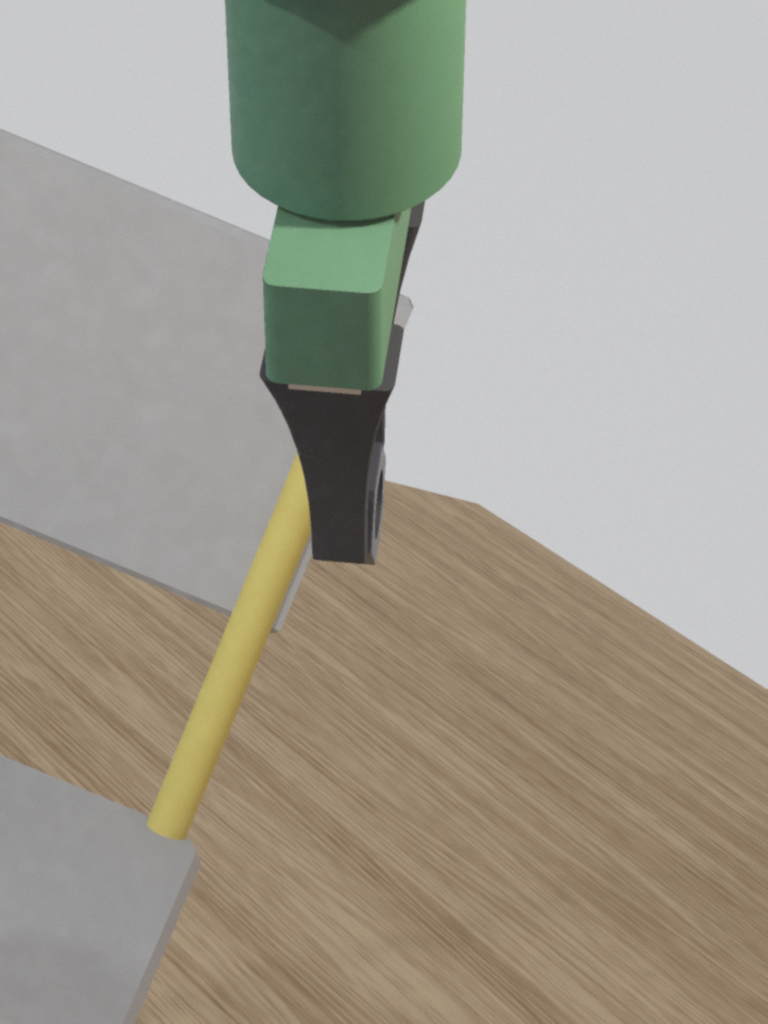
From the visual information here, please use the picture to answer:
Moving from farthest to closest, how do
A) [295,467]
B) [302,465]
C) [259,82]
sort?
[295,467] → [302,465] → [259,82]

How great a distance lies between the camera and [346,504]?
73.9cm

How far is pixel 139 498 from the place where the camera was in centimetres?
177.8

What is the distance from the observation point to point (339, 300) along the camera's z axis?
654 millimetres

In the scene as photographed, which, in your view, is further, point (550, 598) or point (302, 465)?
point (550, 598)

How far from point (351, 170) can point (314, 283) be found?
2.9 centimetres

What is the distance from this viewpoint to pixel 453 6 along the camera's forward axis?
2.092 feet

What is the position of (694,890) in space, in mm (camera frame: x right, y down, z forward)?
(449, 548, 3937)

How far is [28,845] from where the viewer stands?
5.536 ft

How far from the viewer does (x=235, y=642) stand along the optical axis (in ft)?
5.835

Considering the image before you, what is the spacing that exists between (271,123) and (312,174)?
16 millimetres

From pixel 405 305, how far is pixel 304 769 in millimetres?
2057

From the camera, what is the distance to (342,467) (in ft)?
2.375

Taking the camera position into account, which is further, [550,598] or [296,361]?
[550,598]

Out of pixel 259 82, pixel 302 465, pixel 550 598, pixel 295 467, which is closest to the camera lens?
pixel 259 82

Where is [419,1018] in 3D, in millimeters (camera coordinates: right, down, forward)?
(39, 560, 3010)

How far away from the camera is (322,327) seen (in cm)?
66.1

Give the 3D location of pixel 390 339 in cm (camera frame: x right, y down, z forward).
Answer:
(0.2, -4.4, 69.6)

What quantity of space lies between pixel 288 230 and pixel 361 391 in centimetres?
4.6

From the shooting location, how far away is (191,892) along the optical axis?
310.5 cm

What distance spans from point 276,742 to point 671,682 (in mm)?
1616

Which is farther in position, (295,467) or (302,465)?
(295,467)

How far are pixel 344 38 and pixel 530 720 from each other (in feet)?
12.902
